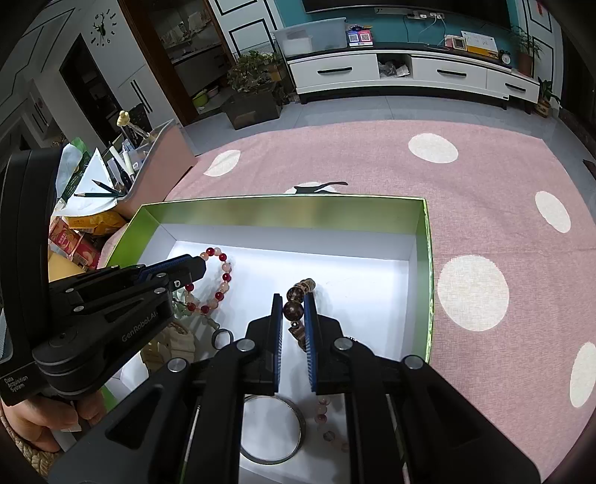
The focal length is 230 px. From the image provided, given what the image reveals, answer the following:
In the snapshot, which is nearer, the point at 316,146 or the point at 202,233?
the point at 202,233

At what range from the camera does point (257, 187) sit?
0.294 meters

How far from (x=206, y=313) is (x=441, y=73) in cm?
179.5

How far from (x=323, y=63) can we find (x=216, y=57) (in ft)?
8.359

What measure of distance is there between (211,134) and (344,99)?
1117 mm

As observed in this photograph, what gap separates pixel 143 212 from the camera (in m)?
0.220

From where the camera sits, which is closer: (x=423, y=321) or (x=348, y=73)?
(x=423, y=321)

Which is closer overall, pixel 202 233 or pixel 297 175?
pixel 202 233

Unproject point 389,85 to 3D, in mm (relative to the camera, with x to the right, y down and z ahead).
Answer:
(648, -1077, 1210)

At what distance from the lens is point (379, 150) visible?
272 millimetres

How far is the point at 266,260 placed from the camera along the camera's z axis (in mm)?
215

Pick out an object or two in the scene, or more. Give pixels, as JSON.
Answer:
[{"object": "plain grey metal bangle", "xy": [270, 428]}, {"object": "small dark ring", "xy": [222, 337]}]

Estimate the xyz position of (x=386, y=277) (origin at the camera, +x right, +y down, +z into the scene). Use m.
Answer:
(0.074, 0.029, 0.173)

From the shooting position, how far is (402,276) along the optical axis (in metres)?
0.168

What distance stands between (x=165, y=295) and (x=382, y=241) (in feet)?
0.485

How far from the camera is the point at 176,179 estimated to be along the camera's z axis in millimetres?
370

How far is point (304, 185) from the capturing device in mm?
270

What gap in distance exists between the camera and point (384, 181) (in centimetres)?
23.6
